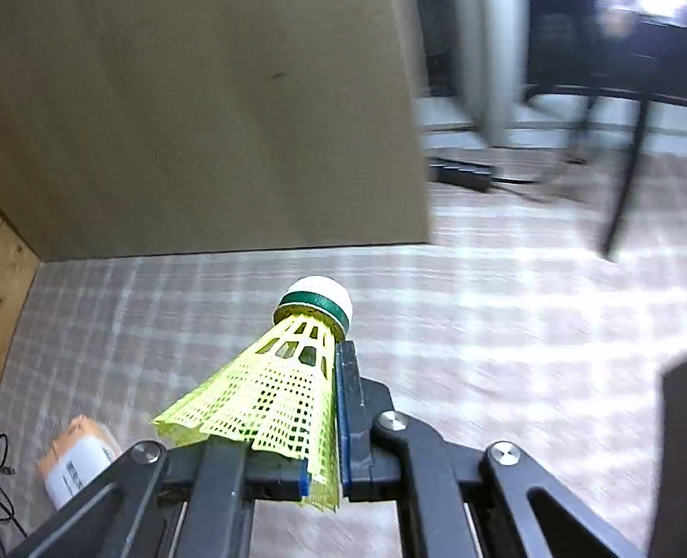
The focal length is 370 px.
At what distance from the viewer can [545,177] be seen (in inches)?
10.32

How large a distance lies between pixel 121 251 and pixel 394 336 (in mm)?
286

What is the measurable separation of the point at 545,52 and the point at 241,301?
1.235ft

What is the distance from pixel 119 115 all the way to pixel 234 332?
0.18 metres

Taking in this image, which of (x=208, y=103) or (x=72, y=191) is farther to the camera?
(x=72, y=191)

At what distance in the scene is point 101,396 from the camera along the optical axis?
0.27 meters

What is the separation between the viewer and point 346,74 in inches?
6.73

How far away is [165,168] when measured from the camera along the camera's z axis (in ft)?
0.78

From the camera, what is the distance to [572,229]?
23.6 cm

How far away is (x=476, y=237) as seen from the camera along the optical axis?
10.01 inches

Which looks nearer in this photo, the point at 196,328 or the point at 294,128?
the point at 294,128

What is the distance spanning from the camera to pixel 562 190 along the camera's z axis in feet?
0.83

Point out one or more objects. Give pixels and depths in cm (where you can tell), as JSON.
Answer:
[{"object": "yellow shuttlecock", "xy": [277, 388], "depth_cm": 9.6}, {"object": "checked cloth", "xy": [503, 322], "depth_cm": 22.2}, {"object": "dark container", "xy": [682, 394]}]

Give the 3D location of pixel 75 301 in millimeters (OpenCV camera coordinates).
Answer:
(-295, 30, 329)

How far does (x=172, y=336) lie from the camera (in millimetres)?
277

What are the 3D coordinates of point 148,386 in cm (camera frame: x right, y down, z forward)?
(-15.7, 9.0, 26.0)

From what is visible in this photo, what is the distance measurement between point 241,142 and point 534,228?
21.5cm

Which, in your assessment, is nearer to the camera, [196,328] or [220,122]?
[220,122]
